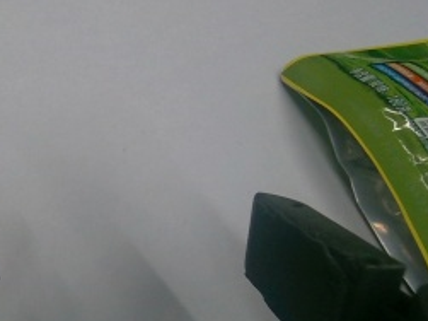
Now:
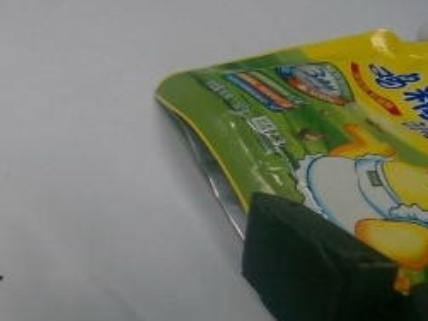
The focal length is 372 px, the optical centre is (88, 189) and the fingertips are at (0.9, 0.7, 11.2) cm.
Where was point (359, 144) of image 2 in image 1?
out of view
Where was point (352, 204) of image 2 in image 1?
out of view
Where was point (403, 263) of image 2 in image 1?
out of view
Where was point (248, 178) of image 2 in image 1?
[409, 187]
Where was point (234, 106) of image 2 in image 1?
[391, 102]
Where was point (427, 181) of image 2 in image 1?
out of view
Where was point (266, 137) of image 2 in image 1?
out of view
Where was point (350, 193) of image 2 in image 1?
out of view
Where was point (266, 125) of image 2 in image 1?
out of view
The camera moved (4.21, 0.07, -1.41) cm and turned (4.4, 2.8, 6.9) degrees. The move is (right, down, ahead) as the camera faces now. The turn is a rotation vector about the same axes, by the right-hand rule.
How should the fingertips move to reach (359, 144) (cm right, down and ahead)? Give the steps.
Same point in image 1: out of view, so can't triangulate
Depth: about 15.7 cm
Right of the camera: about 11.6 cm
Down from the camera: about -1.9 cm
Offset = (right, down, depth) - fingertips = (11.6, -1.9, 15.7) - (0.9, 0.7, 11.2) = (10.7, -2.6, 4.5) cm
Would closing now pinch that exact spot? no
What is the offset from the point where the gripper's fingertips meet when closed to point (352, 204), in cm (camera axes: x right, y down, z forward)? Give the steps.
Same point in image 1: out of view, so can't triangulate
Depth: about 14.2 cm
Right of the camera = (x - centre x) * depth / focal length = (352 - 88) * 14.2 / 372 = 10.1 cm
Down from the camera = (y - centre y) * depth / focal length = (204 - 189) * 14.2 / 372 = 0.6 cm
Offset = (right, down, depth) - fingertips = (10.1, 0.6, 14.2) - (0.9, 0.7, 11.2) = (9.2, -0.1, 3.0) cm
Would closing now pinch that exact spot? no
